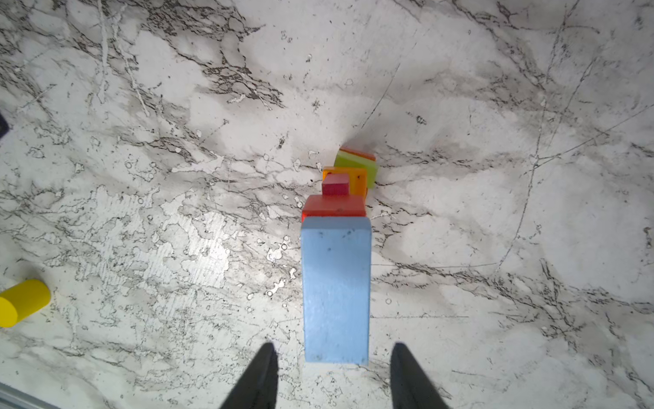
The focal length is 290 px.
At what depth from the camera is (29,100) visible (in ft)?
0.828

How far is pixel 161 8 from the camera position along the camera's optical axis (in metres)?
0.226

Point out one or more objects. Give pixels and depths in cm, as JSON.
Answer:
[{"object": "blue block", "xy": [335, 288], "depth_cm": 12.3}]

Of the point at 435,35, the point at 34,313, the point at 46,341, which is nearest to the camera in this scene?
the point at 435,35

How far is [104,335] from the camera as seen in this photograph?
0.307m

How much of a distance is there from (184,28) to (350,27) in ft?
0.428

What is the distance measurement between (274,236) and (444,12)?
0.216m

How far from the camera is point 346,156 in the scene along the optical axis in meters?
0.202

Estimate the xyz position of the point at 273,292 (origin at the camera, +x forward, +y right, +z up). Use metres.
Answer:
(0.279, -0.050, -0.077)

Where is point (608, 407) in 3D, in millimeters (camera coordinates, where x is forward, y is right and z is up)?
(282, 275, -185)

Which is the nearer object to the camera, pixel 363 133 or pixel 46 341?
pixel 363 133

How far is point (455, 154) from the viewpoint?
23.4 cm

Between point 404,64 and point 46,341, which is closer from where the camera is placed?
point 404,64

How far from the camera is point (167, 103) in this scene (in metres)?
0.243

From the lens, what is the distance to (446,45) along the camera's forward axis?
0.706 ft

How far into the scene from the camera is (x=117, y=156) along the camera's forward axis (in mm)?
259

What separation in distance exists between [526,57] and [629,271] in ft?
0.645

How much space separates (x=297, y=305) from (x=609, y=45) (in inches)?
12.60
